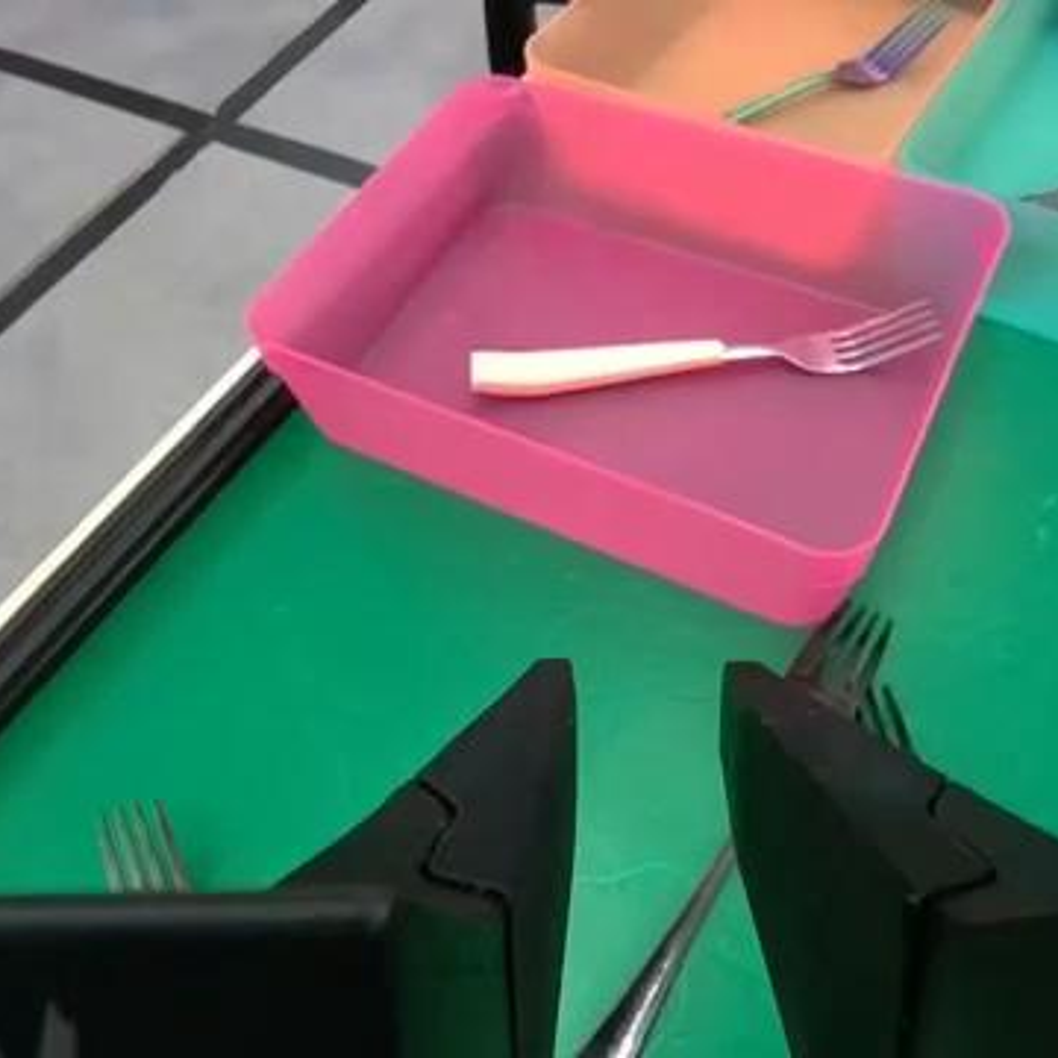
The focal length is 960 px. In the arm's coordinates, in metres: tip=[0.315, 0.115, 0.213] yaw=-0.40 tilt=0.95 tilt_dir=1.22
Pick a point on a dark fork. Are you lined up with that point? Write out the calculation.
Dark fork: at (665, 971)
Where the gripper would land if lowered straight down: (648, 1002)
Offset right in the picture ≈ 0.005 m
Offset up in the picture ≈ 0.009 m
Picture right, in the arm's axes = (cos(yaw), sin(yaw)) = (cos(-0.40), sin(-0.40)) = (0.921, -0.389)
Picture up, in the arm's axes = (-sin(yaw), cos(yaw)) = (0.389, 0.921)
Move = offset right × picture right + offset up × picture up = 0.005 × (0.921, -0.389) + 0.009 × (0.389, 0.921) = (0.008, 0.006) m
Goal = tip + move = (0.315, 0.115) + (0.008, 0.006) = (0.323, 0.121) m
Length of the move = √(0.008² + 0.006²) = 0.010 m
Lined up (within 0.02 m)? 0.010 < 0.02, so yes
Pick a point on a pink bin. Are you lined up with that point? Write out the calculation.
Pink bin: at (565, 289)
Where the gripper would land if lowered straight down: (648, 1002)
Offset right in the picture ≈ -0.024 m
Offset up in the picture ≈ 0.309 m
Picture right, in the arm's axes = (cos(yaw), sin(yaw)) = (cos(-0.40), sin(-0.40)) = (0.921, -0.389)
Picture up, in the arm's axes = (-sin(yaw), cos(yaw)) = (0.389, 0.921)
Move = offset right × picture right + offset up × picture up = -0.024 × (0.921, -0.389) + 0.309 × (0.389, 0.921) = (0.098, 0.294) m
Goal = tip + move = (0.315, 0.115) + (0.098, 0.294) = (0.413, 0.409) m
Length of the move = √(0.098² + 0.294²) = 0.310 m
Lined up (within 0.02 m)? 0.310 ≥ 0.02, so no
